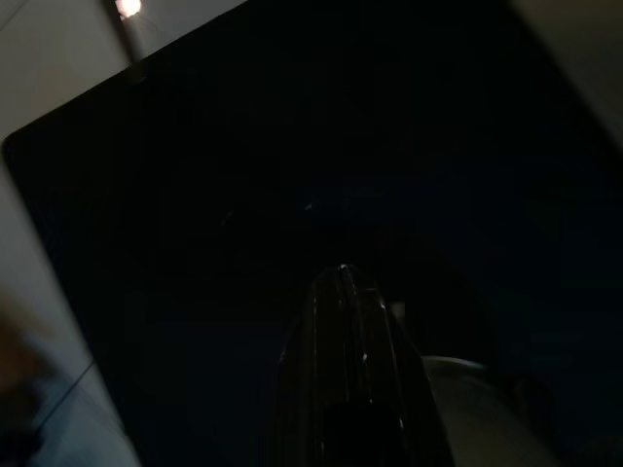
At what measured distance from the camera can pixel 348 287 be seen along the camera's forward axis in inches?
3.55

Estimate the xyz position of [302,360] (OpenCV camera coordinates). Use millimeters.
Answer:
(-3, 25, 77)

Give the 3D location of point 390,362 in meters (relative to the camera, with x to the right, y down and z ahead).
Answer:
(0.014, 0.024, 0.072)

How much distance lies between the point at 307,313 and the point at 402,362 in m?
0.025

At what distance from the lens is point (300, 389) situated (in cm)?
7.1

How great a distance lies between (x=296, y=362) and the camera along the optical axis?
0.078m

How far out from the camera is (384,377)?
0.226 feet

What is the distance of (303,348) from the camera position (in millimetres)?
79

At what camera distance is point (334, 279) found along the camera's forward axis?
3.75 inches

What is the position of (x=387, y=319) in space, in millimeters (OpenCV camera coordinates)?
(15, 18, 82)

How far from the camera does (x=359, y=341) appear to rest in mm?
74

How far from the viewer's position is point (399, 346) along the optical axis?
0.077 metres

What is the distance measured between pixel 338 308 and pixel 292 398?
0.021 metres

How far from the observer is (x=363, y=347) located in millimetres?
73

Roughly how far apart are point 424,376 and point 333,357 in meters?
0.018
